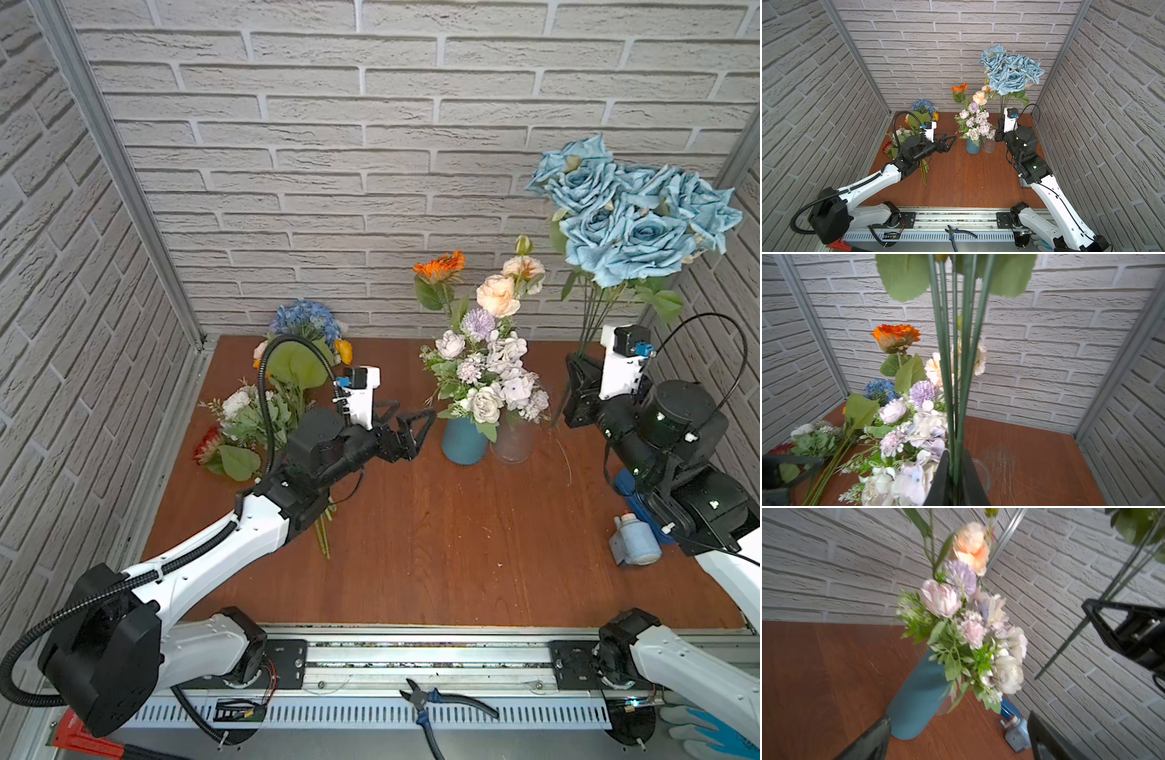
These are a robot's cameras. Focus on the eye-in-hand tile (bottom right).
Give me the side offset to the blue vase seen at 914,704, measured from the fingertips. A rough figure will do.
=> Just about 0.08 m left.
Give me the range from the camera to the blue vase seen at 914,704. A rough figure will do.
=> Looks like 0.27 m.
